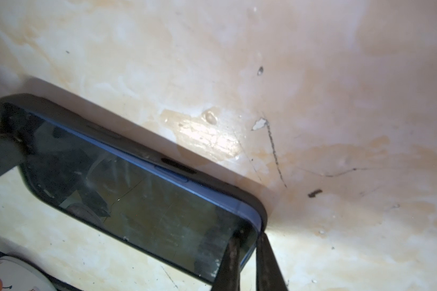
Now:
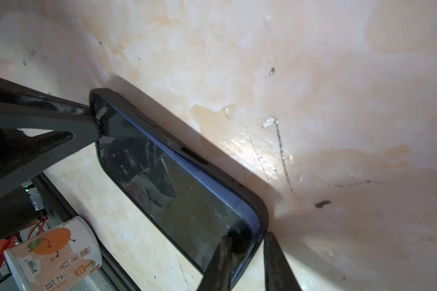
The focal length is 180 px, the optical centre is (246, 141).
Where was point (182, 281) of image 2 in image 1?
[171, 287]
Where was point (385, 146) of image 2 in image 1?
[370, 138]
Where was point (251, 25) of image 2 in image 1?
[231, 16]
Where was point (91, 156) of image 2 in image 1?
[9, 182]
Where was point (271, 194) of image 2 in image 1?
[265, 192]
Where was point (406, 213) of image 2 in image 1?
[383, 190]
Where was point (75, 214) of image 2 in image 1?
[2, 255]
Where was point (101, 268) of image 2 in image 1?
out of view
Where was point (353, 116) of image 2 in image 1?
[343, 114]
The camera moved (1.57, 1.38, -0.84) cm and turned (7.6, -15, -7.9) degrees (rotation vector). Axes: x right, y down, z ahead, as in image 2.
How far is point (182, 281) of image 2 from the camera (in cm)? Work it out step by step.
In image 1: (171, 287)
Lens distortion: small, but non-square pixels can throw off triangulation
Depth by eye ≈ 15.5 cm
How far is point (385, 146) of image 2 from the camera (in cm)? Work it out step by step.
In image 1: (370, 138)
Lens distortion: small
Without the rotation = (370, 138) rotated by (-7.6, 15, 7.9) degrees = (457, 191)
Parallax in x = 457 - 385 = 72 px
Pixels from centre = 457 - 246 = 211 px
Depth = (focal length · move right - pixels from centre · move ahead) / parallax = (180 · 1.57 - 211 · (-0.84)) / 72 = (282.6 - (-177.24)) / 72 = 459.84 / 72 = 6.4 cm
